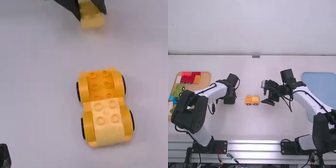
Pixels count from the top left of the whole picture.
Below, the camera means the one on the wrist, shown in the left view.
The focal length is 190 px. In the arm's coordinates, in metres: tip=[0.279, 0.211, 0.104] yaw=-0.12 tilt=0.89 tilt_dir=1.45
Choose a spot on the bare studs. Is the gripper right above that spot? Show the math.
Bare studs: at (94, 86)
Spot straight below the gripper: (103, 164)
Offset right in the picture ≈ -0.011 m
Offset up in the picture ≈ 0.089 m
Picture right, in the arm's axes = (cos(yaw), sin(yaw)) = (cos(-0.12), sin(-0.12)) = (0.993, -0.120)
Picture up, in the arm's axes = (-sin(yaw), cos(yaw)) = (0.120, 0.993)
Move = offset right * picture right + offset up * picture up = -0.011 * (0.993, -0.120) + 0.089 * (0.120, 0.993) = (0.000, 0.090) m
Target = tip + move = (0.279, 0.211) + (0.000, 0.090) = (0.279, 0.301) m
Length of the move = sqrt(0.000^2 + 0.090^2) = 0.090 m
Lined up (within 0.02 m)? 0.090 >= 0.02, so no
